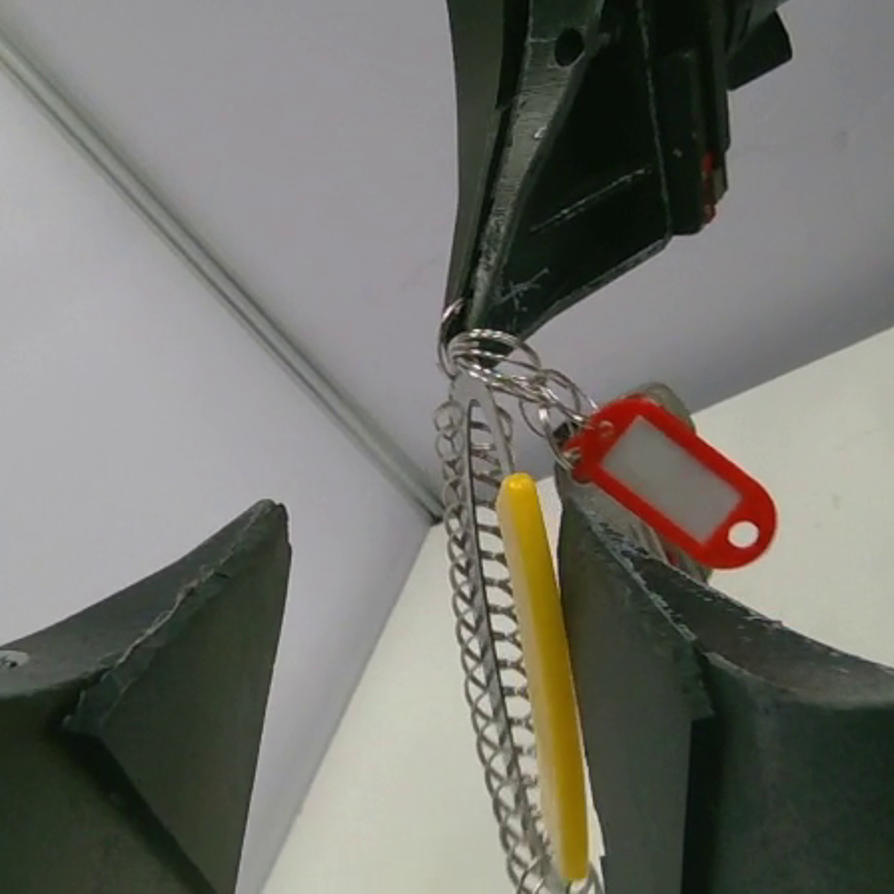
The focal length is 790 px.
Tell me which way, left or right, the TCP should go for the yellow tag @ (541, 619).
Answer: right
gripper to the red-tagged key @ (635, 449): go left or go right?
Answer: right
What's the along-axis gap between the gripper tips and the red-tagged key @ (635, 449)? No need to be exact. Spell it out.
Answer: three centimetres
